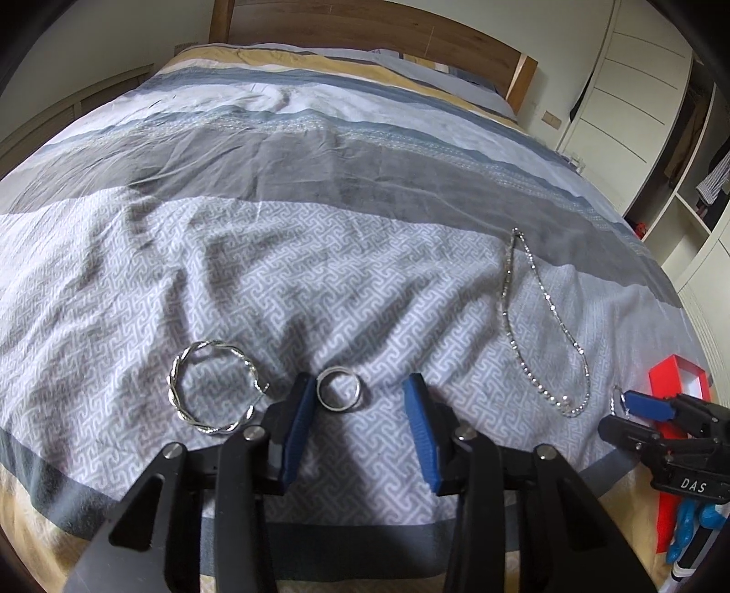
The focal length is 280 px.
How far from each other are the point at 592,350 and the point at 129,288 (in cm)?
30.4

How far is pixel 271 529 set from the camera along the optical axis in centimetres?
6.9

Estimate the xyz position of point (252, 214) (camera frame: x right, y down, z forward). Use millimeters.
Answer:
(-66, -57, 156)

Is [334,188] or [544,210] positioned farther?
[544,210]

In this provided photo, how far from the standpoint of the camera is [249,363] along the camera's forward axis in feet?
0.333

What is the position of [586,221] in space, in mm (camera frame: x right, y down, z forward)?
(368, -139, 331)

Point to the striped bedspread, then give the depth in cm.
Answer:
(320, 192), 18.5 cm

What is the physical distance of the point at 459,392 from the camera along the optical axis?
115mm

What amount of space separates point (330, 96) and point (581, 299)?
0.544 m

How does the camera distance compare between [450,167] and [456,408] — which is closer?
[456,408]

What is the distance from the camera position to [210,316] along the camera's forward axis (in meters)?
0.108

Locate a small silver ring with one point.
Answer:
[339, 389]

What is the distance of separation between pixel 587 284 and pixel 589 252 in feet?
0.285

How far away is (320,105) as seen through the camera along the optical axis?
1.211ft

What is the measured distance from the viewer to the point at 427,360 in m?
0.122

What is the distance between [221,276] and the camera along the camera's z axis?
12.2cm

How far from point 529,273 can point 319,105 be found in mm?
402

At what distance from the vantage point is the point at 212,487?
0.199ft

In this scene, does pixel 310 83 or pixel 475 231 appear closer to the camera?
pixel 475 231
